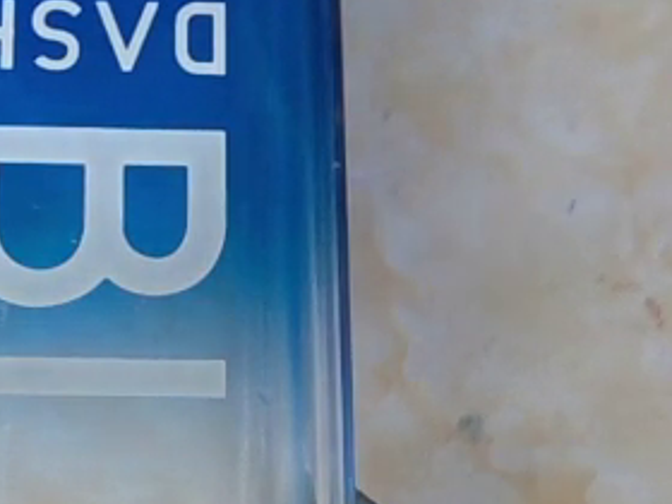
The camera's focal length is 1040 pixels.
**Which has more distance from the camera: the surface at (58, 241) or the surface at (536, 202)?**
surface at (536, 202)

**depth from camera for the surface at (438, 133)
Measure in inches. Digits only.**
11.9

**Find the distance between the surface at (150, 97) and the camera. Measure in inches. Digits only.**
4.4

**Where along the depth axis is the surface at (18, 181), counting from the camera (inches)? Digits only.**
4.2

